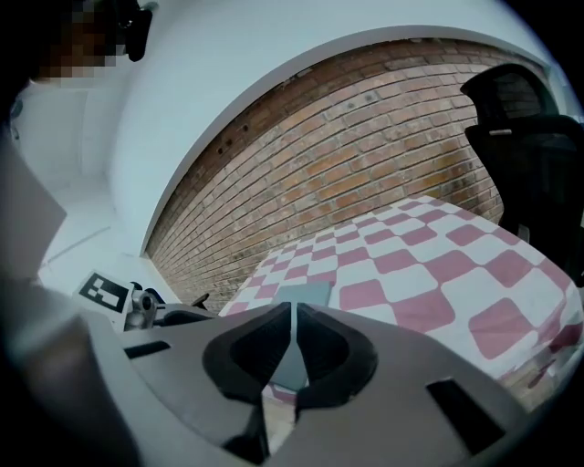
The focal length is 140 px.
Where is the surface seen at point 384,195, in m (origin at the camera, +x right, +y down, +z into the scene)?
(0.387, -0.162, 0.512)

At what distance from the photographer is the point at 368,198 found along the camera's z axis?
1.766ft

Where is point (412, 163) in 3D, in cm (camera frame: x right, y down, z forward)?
(49.1, -28.9, 42.5)

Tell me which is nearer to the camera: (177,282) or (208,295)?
(208,295)

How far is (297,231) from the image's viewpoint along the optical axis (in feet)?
2.27

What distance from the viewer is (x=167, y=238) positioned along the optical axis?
113.7 cm

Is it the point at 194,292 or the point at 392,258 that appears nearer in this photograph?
the point at 392,258

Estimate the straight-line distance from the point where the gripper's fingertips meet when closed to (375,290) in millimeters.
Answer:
205

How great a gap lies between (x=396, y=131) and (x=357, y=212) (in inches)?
14.98

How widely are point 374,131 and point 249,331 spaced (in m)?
0.68

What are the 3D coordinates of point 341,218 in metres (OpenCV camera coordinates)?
(0.219, -0.070, 0.604)

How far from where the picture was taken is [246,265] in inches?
35.52

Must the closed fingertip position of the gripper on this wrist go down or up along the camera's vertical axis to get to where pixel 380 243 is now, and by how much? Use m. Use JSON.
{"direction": "up", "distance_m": 0.025}

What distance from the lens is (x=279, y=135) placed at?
533mm

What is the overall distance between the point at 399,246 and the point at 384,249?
0.120 feet

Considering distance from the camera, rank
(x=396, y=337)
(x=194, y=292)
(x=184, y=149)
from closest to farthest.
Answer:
(x=396, y=337), (x=184, y=149), (x=194, y=292)

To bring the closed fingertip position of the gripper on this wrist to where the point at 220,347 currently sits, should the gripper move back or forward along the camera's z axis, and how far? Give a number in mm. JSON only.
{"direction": "back", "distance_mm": 63}

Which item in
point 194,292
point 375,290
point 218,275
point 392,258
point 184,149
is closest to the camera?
point 375,290

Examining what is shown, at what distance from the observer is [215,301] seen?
1288 mm

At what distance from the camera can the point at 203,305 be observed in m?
0.94

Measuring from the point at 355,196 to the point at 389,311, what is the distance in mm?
485

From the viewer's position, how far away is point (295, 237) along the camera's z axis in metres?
0.71

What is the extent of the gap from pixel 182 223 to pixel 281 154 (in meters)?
0.99

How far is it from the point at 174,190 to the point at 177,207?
5.54 inches

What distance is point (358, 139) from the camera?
1.505 feet

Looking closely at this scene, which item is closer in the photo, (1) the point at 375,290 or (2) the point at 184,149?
(1) the point at 375,290

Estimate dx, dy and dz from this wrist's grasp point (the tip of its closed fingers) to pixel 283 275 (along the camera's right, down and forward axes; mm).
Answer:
(-27, 85, 344)
